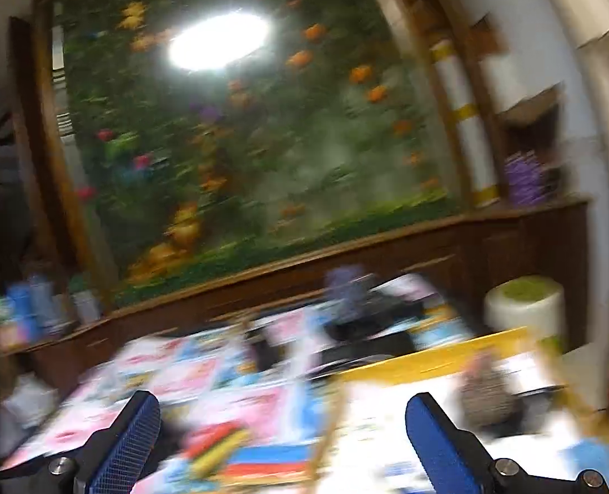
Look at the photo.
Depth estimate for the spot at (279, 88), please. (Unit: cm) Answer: 140.0 centimetres
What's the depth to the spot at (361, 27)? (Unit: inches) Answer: 52.8 inches
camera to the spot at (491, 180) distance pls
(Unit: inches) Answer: 58.2 inches
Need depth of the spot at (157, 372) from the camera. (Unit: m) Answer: 0.623 metres
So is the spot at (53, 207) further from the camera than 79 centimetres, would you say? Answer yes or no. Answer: Yes
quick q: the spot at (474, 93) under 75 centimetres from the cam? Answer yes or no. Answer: No
